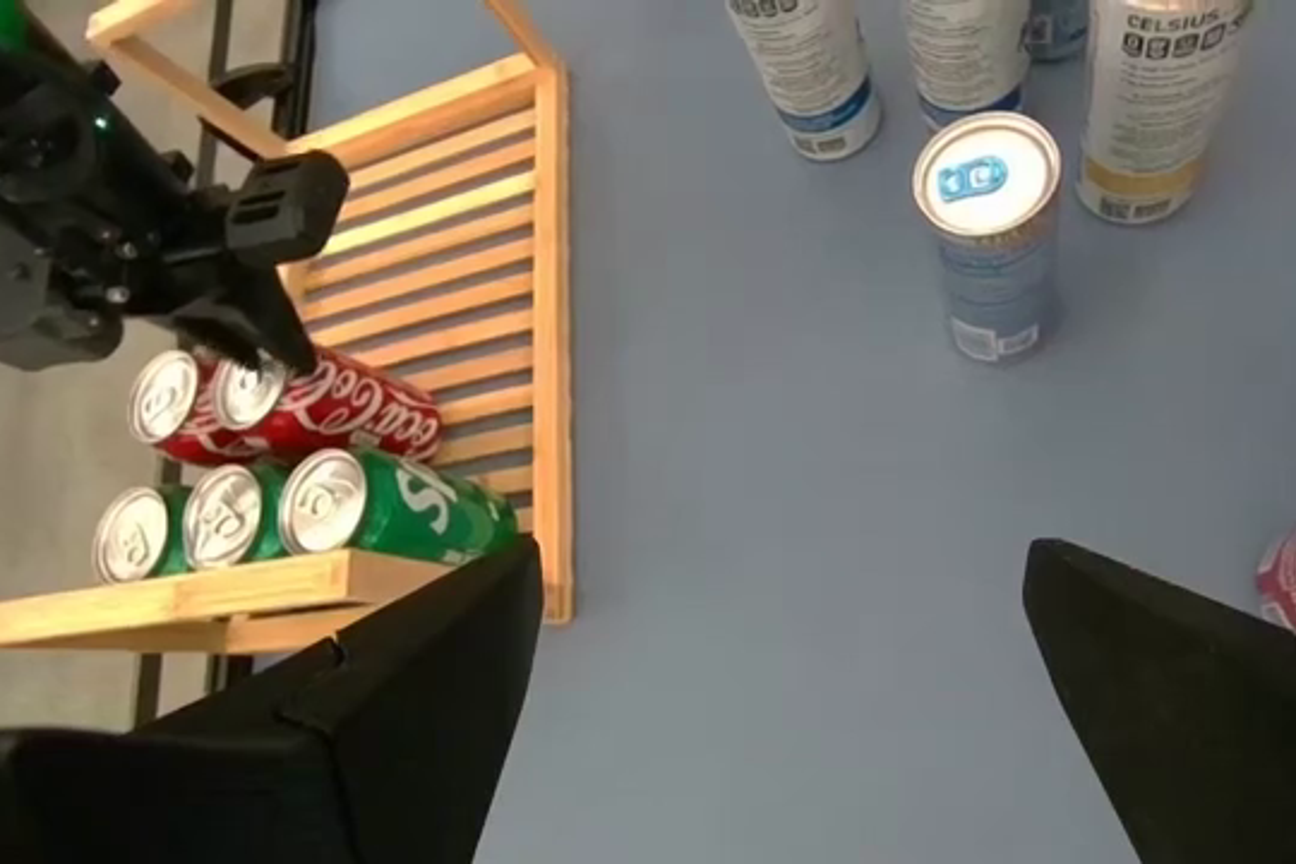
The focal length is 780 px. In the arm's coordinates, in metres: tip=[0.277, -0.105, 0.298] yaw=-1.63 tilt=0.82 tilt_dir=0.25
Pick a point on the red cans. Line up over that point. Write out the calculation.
Red cans: at (298, 414)
Spot straight below the gripper: (933, 719)
Offset right in the image ≈ -0.292 m
Offset up in the image ≈ 0.149 m
Image right, in the arm's axes = (cos(yaw), sin(yaw)) = (cos(-1.63), sin(-1.63)) = (-0.059, -0.998)
Image up, in the arm's axes = (-sin(yaw), cos(yaw)) = (0.998, -0.059)
Move = offset right × image right + offset up × image up = -0.292 × (-0.059, -0.998) + 0.149 × (0.998, -0.059) = (0.166, 0.283) m
Target = tip + move = (0.277, -0.105) + (0.166, 0.283) = (0.443, 0.178) m
Length of the move = √(0.166² + 0.283²) = 0.328 m
Lined up already (within 0.02 m)? 0.328 ≥ 0.02, so no
